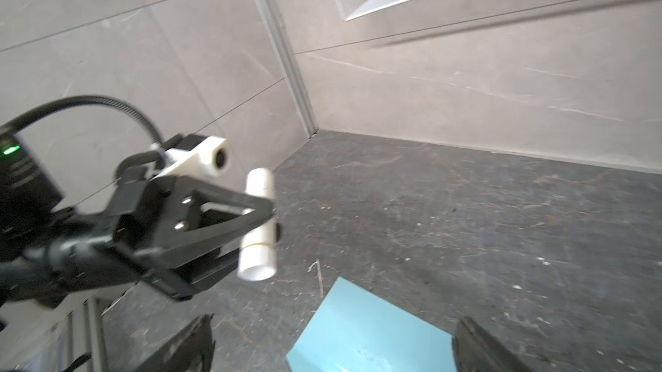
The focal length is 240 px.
Sliding the light blue envelope at (363, 346) toward the white glue stick at (257, 260)? Push it right or left, as the camera sees it?

left

Which horizontal direction in the camera image points from the white glue stick at (257, 260) toward the light blue envelope at (363, 346): right or left?

right

Would it be correct to say the light blue envelope at (363, 346) sits farther from the lens than the white glue stick at (257, 260)?

yes

